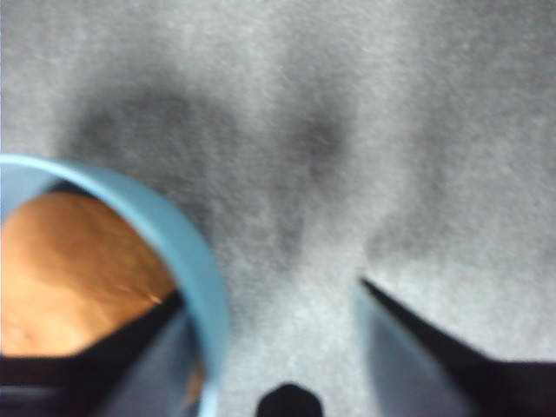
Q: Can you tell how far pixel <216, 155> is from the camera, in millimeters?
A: 156 mm.
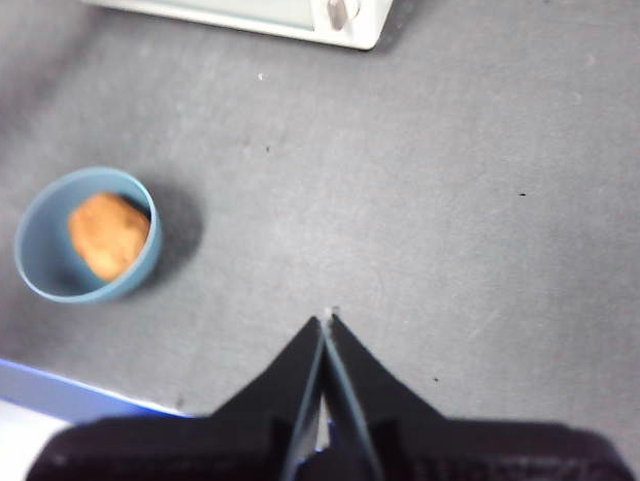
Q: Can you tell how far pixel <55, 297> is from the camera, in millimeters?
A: 375 mm.
